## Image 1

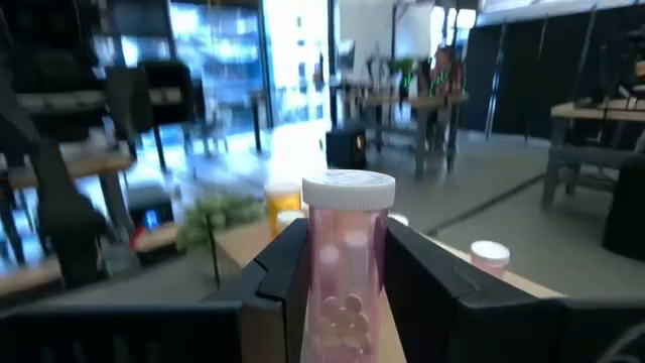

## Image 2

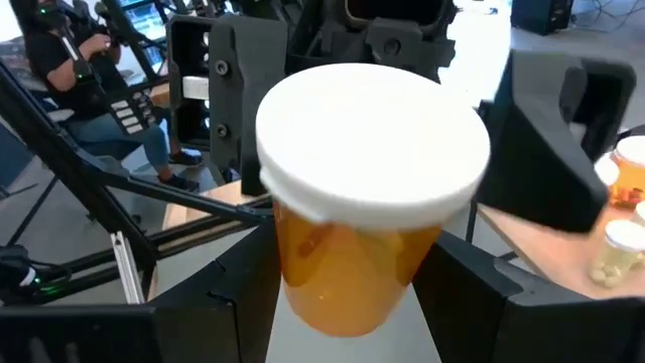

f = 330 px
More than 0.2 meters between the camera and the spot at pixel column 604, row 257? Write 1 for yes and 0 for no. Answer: 1
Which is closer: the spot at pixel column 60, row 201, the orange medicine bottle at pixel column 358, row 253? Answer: The orange medicine bottle at pixel column 358, row 253
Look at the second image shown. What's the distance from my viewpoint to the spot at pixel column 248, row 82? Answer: Roughly 0.11 meters
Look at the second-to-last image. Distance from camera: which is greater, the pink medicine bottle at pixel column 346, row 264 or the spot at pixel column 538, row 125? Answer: The spot at pixel column 538, row 125
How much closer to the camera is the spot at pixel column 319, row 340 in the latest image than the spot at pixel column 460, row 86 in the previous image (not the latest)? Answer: 2.67 meters
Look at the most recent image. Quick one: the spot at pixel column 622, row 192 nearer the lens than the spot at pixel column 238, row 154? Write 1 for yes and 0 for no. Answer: 0
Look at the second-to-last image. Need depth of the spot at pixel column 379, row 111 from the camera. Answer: Roughly 3.62 meters
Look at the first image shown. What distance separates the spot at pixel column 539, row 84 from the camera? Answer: Roughly 3.63 meters
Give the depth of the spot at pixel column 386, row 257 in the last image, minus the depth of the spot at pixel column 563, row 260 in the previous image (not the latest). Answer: -1.97 meters
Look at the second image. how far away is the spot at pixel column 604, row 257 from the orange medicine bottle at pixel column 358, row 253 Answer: Roughly 0.32 meters
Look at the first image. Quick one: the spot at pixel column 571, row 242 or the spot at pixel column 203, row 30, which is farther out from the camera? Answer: The spot at pixel column 203, row 30
